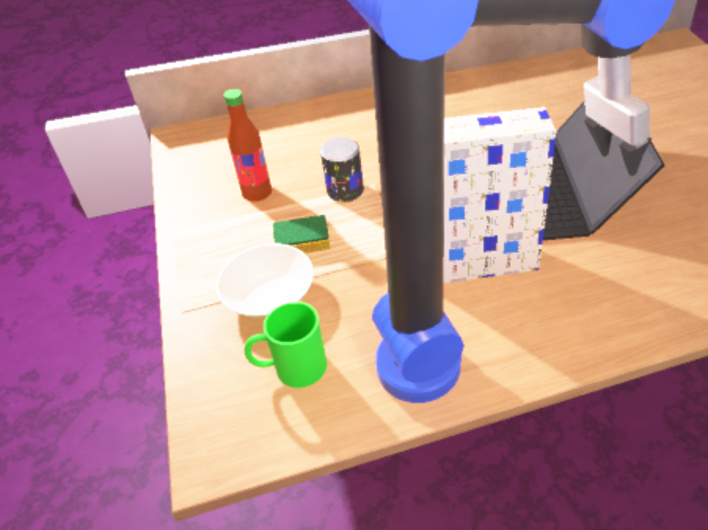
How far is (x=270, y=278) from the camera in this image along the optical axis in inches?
49.71

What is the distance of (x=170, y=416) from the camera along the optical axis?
3.610 ft

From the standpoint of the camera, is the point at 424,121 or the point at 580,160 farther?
the point at 580,160

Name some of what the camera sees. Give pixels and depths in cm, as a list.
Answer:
- sponge (303, 234): 128.9 cm
- bowl (264, 279): 126.2 cm
- can (343, 170): 132.3 cm
- bottle (247, 151): 132.7 cm

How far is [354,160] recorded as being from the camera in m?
1.320

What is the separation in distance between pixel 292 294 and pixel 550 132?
0.514 meters

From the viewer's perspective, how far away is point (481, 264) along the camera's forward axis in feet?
3.917

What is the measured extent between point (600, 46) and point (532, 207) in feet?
1.171

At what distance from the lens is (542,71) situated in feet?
5.432

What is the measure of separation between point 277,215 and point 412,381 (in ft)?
1.635

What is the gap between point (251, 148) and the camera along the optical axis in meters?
1.327

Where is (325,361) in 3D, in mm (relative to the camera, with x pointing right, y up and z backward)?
(-42, -148, -1118)

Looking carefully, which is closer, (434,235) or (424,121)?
(424,121)

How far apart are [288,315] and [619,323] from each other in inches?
20.97

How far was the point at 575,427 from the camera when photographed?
6.385 ft

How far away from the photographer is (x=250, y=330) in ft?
3.924

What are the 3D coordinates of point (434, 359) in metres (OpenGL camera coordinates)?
(0.115, -0.135, -1.009)
